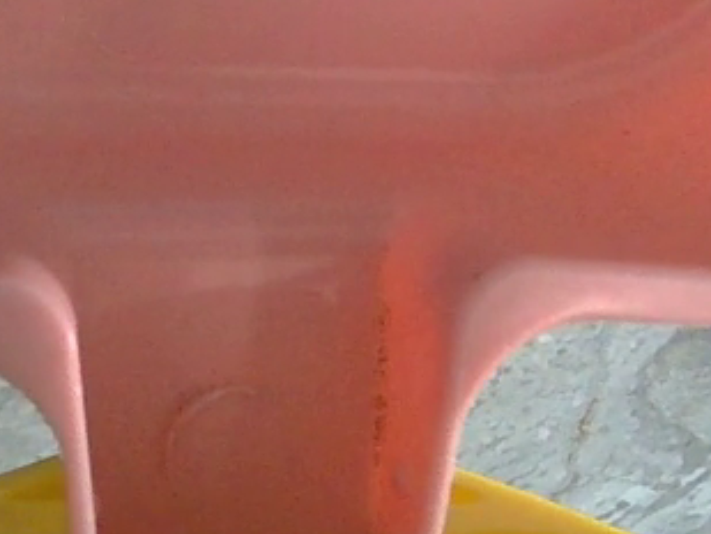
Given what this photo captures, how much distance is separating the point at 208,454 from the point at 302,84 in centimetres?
3.7

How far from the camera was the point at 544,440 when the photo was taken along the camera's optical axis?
15.3 cm

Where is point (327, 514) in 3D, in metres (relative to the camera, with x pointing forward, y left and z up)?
(0.066, 0.002, -0.017)

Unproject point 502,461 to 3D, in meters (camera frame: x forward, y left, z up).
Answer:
(0.153, -0.023, -0.030)

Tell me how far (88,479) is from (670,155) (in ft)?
0.17

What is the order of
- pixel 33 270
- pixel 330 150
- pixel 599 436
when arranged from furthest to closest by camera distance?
pixel 599 436
pixel 330 150
pixel 33 270

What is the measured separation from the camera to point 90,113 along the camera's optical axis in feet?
0.25

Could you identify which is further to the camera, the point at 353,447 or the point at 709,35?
the point at 709,35

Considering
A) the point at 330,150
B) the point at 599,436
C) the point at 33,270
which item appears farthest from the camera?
the point at 599,436

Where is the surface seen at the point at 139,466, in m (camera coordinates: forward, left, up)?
(0.062, 0.015, -0.014)

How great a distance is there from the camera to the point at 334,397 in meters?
0.06

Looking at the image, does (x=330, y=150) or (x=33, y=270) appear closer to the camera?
(x=33, y=270)

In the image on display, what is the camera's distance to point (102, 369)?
0.06 metres

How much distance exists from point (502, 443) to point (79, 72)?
0.316ft

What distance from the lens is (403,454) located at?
6.4cm

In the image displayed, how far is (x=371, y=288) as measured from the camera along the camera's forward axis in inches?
2.46

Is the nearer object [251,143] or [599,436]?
[251,143]

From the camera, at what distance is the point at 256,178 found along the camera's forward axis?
68mm

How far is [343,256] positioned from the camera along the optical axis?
62 mm

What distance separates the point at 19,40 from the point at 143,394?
36 mm

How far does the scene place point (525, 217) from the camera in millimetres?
67
